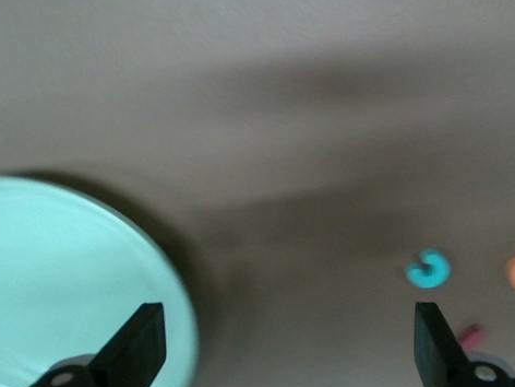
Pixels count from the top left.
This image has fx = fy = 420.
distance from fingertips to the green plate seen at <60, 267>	185 millimetres
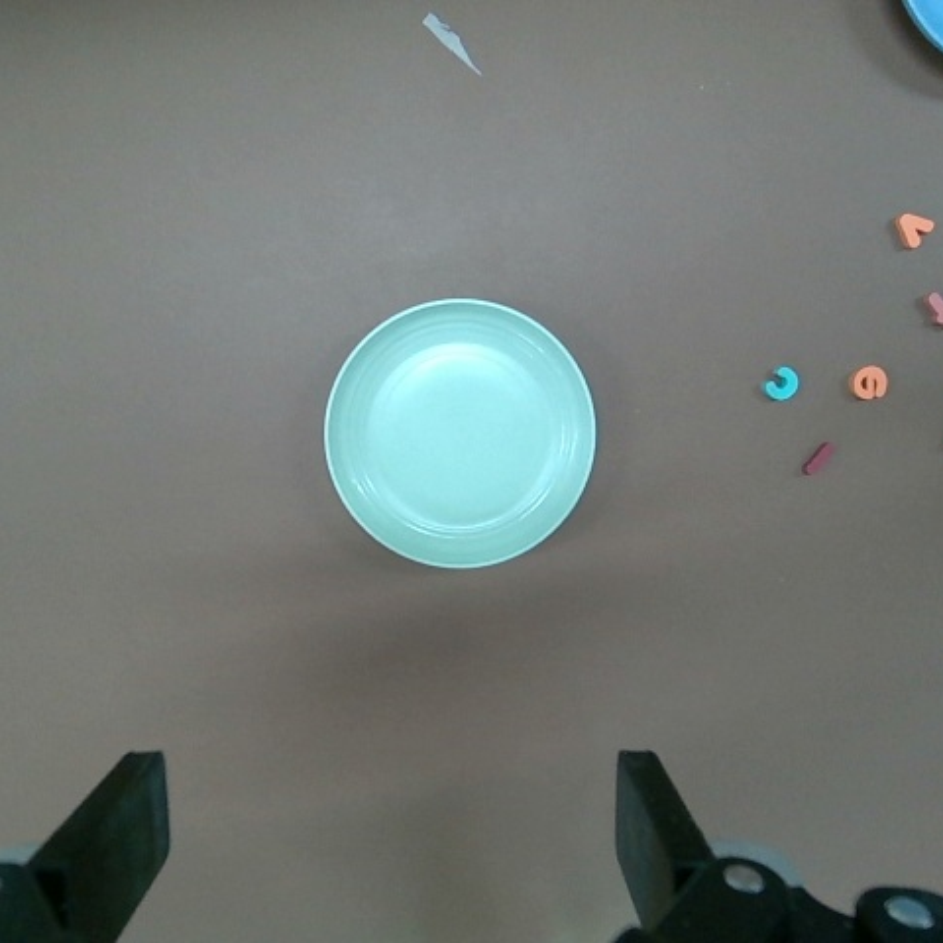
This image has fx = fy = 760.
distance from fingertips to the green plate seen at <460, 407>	425 millimetres
